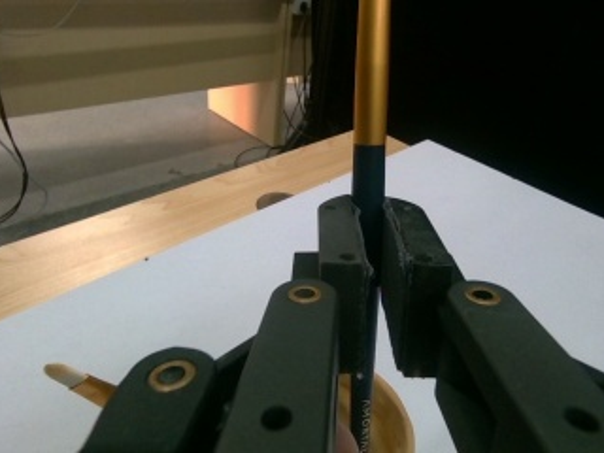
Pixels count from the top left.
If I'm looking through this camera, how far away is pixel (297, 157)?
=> approximately 49.8 cm
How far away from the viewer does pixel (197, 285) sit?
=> approximately 29.2 cm
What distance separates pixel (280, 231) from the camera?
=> approximately 35.1 cm
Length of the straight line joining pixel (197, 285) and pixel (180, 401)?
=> approximately 24.5 cm
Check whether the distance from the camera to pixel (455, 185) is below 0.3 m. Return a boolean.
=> false
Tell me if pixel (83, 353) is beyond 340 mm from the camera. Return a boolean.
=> false
